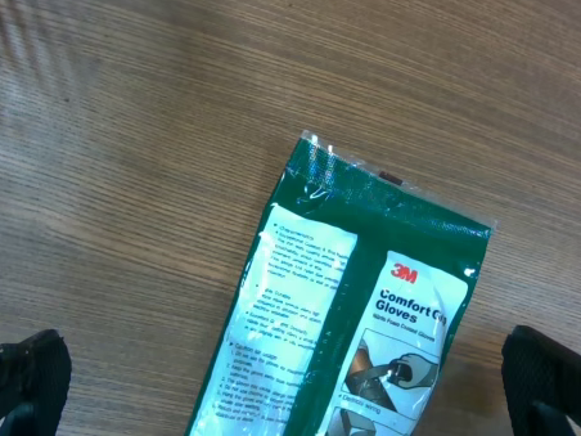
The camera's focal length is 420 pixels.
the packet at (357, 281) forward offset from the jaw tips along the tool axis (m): 0.123
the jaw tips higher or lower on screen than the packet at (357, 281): lower
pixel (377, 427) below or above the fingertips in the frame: below
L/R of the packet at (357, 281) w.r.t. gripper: right
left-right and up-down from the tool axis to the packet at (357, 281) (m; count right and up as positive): 0.041, -0.070
